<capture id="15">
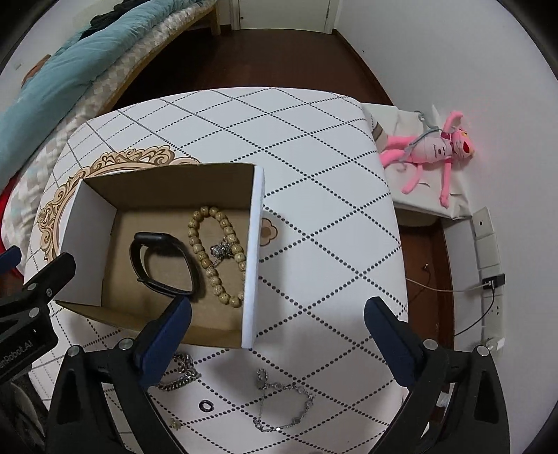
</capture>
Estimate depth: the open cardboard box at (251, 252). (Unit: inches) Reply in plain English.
I'd estimate 4.8 in.
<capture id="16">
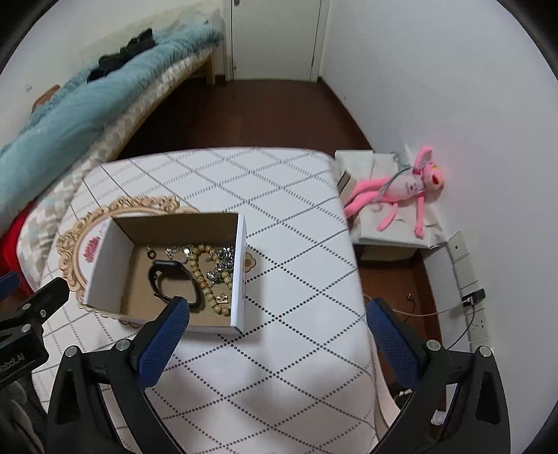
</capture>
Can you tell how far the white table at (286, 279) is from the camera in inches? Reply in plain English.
The depth is 10.4 in.
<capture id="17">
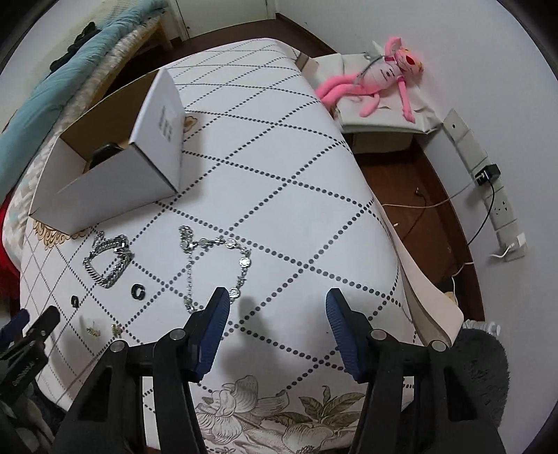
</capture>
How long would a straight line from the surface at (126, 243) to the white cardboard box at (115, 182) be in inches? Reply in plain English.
About 2.3 in, straight-line.
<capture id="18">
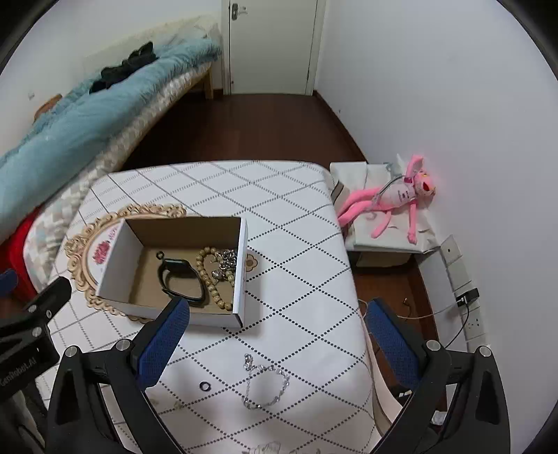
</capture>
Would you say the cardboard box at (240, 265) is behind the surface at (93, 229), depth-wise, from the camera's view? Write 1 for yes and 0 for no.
0
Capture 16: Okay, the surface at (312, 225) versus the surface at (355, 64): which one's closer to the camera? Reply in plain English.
The closer one is the surface at (312, 225).
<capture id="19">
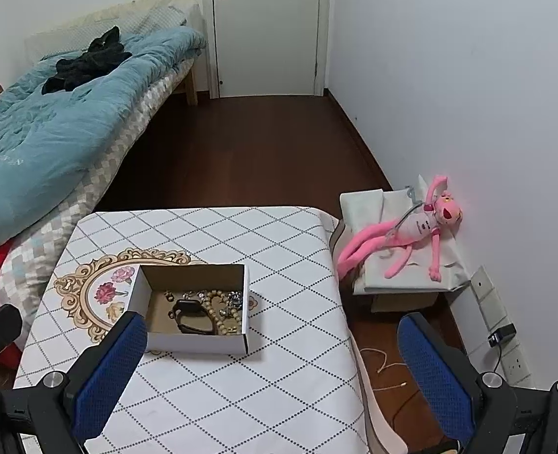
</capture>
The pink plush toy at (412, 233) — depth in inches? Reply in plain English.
34.7 in.
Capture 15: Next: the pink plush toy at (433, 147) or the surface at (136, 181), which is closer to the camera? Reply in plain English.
The surface at (136, 181).
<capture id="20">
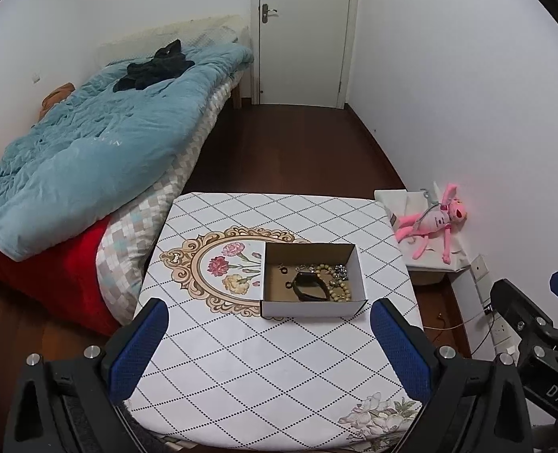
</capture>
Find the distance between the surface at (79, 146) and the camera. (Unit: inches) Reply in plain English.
17.8 in.
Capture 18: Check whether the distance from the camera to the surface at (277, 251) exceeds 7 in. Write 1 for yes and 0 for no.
1
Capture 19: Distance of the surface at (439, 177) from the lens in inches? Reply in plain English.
The depth is 34.2 in.
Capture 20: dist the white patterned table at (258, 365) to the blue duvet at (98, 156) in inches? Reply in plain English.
roughly 22.6 in
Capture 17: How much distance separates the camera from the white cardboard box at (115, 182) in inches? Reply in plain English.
It's 5.0 in away.
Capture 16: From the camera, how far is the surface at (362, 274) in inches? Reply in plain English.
28.9 in, roughly.
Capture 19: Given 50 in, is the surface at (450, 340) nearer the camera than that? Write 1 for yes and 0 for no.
1
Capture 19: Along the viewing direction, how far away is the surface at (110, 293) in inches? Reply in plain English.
It's about 18.9 in away.
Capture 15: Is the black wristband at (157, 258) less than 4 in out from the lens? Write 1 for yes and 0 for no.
0
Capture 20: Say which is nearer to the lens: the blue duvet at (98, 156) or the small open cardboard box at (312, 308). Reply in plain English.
Looks like the small open cardboard box.
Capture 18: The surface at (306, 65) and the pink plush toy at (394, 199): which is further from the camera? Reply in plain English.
I'd go with the surface at (306, 65).
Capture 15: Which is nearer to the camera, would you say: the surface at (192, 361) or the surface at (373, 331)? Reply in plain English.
Closer: the surface at (373, 331)
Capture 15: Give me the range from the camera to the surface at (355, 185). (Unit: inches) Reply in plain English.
It's about 8.7 in away.
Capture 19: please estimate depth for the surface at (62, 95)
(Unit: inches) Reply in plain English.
43.8 in from the camera.
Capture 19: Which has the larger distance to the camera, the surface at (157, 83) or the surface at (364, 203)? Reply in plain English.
The surface at (157, 83) lies farther out.
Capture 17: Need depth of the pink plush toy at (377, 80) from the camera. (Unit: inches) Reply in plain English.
19.1 in from the camera.
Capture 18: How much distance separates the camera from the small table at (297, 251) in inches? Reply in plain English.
12.3 in or so.
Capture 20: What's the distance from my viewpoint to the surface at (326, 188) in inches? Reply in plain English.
Depth: 54.0 in.
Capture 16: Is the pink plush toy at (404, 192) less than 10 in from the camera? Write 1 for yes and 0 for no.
0
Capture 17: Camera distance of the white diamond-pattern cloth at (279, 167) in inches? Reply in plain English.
The camera is 6.7 in from the white diamond-pattern cloth at (279, 167).
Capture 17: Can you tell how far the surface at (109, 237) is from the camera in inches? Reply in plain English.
Close to 6.5 in.
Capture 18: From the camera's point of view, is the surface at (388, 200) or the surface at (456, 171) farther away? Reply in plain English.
Looks like the surface at (388, 200).
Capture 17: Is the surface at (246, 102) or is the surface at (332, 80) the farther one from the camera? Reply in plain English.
The surface at (332, 80) is further.
